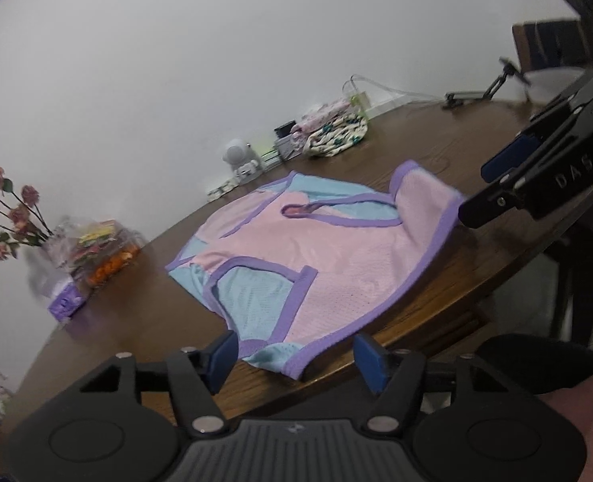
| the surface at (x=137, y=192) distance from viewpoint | 0.842 m. |
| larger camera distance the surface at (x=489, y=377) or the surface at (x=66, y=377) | The surface at (x=66, y=377). |
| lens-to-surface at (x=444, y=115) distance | 0.529 m. |
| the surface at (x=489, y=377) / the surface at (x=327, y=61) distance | 0.935 m. |
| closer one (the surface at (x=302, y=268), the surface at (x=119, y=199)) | The surface at (x=302, y=268). |
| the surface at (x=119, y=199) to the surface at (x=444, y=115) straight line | 0.936 m. |
